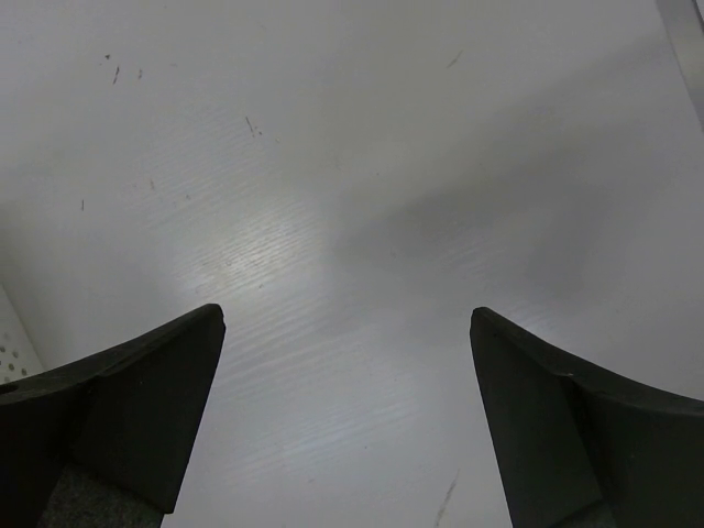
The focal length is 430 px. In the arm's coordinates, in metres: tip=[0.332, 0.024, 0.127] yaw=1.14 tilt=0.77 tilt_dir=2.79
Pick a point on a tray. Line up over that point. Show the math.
Tray: pixel (9, 343)
Spot straight below the gripper: (368, 272)
Offset right in the image ≈ -0.228 m
Offset up in the image ≈ -0.048 m
Image right, in the arm's axes = (cos(yaw), sin(yaw)) = (cos(1.14), sin(1.14)) = (0.418, 0.909)
Image up, in the arm's axes = (-sin(yaw), cos(yaw)) = (-0.909, 0.418)
Move = offset right × image right + offset up × image up = -0.228 × (0.418, 0.909) + (-0.048) × (-0.909, 0.418) = (-0.052, -0.227) m
Target = tip + move = (0.332, 0.024) + (-0.052, -0.227) = (0.280, -0.203) m
Distance to move = √((-0.052)² + (-0.227)²) = 0.233 m
Lined up to begin with (within 0.02 m)? 0.233 ≥ 0.02, so no
